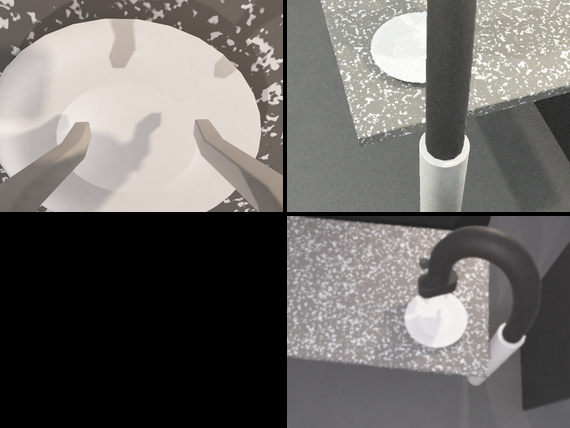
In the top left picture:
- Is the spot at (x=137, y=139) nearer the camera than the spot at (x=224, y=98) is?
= No
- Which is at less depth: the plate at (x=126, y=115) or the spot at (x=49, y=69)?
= spot at (x=49, y=69)
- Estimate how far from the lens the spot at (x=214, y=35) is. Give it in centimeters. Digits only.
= 13.4
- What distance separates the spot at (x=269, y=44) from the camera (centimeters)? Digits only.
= 13.7
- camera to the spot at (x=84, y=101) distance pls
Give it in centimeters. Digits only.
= 15.5
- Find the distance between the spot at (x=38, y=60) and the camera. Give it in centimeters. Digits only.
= 12.7
